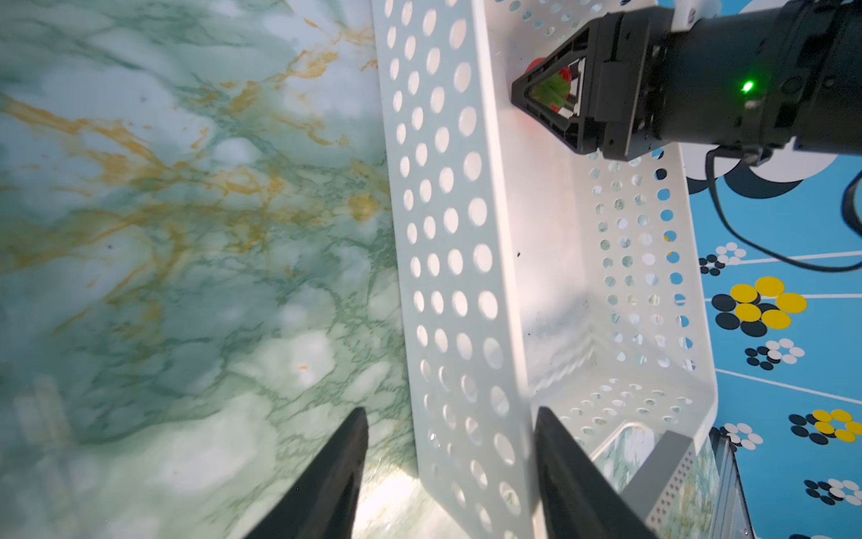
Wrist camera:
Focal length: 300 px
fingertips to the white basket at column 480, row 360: 22 mm
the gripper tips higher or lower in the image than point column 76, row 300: lower
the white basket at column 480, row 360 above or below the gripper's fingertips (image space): above
